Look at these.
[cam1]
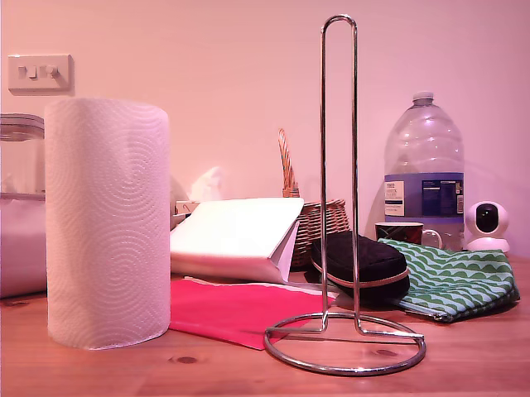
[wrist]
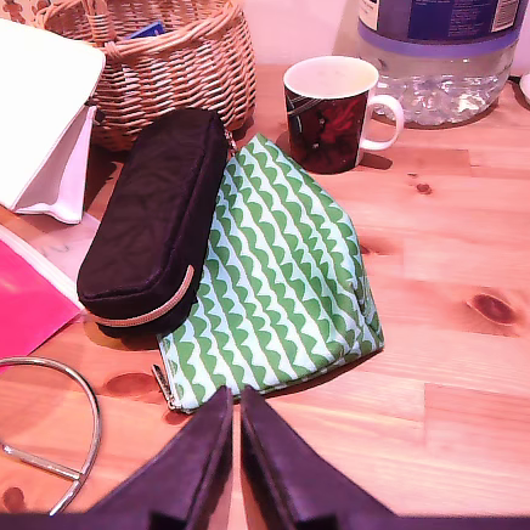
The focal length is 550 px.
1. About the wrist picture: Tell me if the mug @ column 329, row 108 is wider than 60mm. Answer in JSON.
{"result": true}
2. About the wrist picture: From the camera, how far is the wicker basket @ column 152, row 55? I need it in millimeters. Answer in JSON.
{"result_mm": 476}
